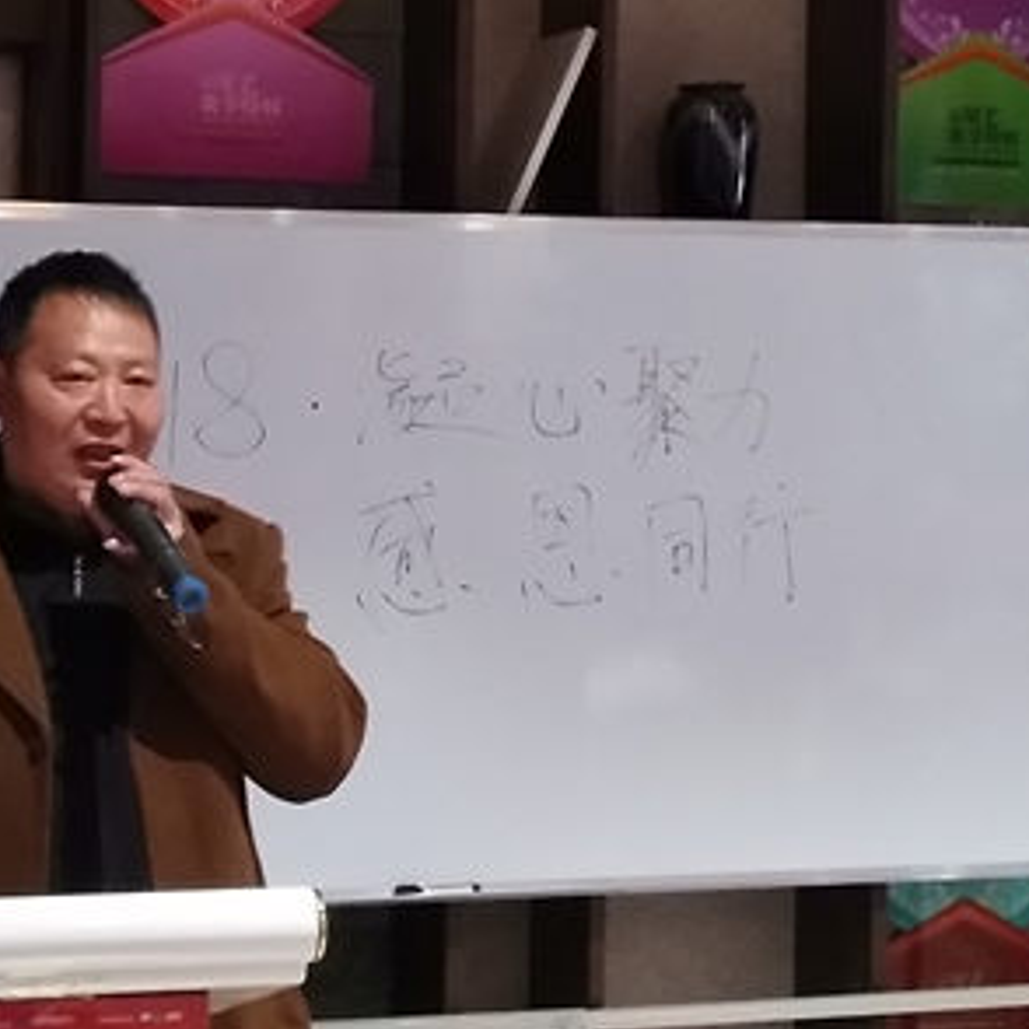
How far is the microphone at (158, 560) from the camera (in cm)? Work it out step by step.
Edge pixels: (101, 484), (202, 617)
True size across the view ≈ 15.8 cm
Apparent size = √((202 - 101)² + (617 - 484)²) = 167 px
Focal length ≈ 2800 px
Distance from the camera = focal length · true size / apparent size = 2800 · 15.8 / 167 = 264.9 cm
